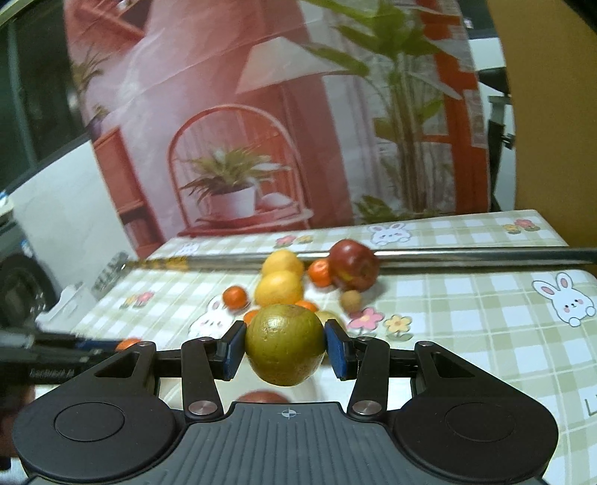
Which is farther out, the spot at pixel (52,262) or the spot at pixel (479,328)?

The spot at pixel (52,262)

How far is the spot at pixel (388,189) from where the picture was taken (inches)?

26.8 inches

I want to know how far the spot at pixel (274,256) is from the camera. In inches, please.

15.7 inches

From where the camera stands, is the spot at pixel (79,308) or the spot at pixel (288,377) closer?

The spot at pixel (288,377)

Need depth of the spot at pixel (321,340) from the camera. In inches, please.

4.9 inches

